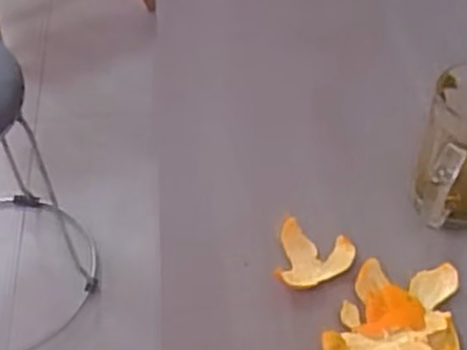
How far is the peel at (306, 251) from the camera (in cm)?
66.6
